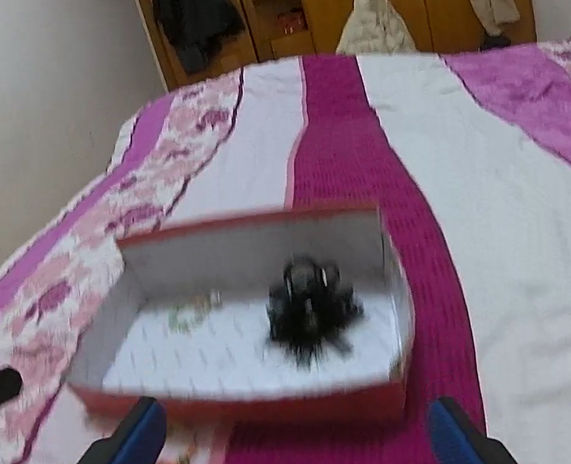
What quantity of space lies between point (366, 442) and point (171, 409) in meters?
0.139

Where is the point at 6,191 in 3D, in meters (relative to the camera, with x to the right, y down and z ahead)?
(-1.427, -0.280, 1.539)

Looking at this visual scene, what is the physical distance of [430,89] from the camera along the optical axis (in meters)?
0.949

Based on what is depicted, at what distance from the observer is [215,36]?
9.228ft

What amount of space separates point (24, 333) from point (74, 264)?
6.02 inches

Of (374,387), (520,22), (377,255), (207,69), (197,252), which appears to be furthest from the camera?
(207,69)

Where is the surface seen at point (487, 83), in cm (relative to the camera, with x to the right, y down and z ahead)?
(56.4, -45.1, 90.6)

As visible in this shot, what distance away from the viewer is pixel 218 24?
266.6 cm

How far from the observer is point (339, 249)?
1.123ft

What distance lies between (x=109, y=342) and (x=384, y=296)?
0.270m

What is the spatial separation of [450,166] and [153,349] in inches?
18.87

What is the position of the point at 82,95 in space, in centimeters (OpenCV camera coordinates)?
(-133.4, -96.8, 213.7)

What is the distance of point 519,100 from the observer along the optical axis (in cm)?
82.7

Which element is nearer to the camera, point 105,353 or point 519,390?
point 519,390

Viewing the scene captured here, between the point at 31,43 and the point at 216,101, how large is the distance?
1.601 metres

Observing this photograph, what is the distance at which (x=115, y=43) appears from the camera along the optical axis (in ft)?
8.110

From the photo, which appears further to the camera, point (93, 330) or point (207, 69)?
point (207, 69)

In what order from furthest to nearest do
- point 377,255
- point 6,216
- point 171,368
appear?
1. point 6,216
2. point 377,255
3. point 171,368

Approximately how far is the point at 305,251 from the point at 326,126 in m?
0.590

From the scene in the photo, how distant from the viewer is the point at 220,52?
9.556 feet

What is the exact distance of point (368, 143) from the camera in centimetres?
69.4

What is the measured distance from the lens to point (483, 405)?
207mm

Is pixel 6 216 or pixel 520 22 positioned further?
pixel 520 22
